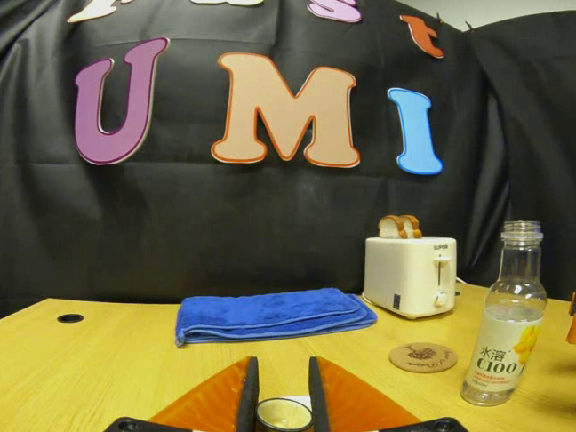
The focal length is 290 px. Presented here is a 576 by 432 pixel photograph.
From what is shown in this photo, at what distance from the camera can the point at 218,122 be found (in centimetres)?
56.2

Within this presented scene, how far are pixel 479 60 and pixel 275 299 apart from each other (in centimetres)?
129.2

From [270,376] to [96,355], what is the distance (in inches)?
9.09

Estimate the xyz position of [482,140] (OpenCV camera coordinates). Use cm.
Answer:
(63.8, -29.5, 75.2)

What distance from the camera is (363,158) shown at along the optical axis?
0.654 metres

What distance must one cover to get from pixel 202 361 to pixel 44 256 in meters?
0.486

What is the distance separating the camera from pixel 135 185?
1.728 ft

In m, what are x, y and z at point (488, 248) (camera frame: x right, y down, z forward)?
(0.625, 0.101, 0.722)

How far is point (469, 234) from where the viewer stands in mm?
709

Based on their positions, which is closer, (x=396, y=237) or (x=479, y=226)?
(x=396, y=237)

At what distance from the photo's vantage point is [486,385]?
156 millimetres

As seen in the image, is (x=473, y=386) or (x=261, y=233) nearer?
(x=473, y=386)

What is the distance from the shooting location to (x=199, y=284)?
55.9 centimetres

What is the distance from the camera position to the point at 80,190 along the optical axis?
0.493m

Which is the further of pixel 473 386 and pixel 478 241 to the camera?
pixel 478 241

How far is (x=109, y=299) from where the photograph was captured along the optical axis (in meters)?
0.511

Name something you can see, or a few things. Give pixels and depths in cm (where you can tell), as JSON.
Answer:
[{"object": "teacup lid", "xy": [284, 416]}, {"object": "white toaster", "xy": [411, 276], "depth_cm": 45.5}, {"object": "bottle", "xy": [505, 327], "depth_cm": 15.7}, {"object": "folded blue towel", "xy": [272, 312], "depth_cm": 46.5}]

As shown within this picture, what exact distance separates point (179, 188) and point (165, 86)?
10.80 inches
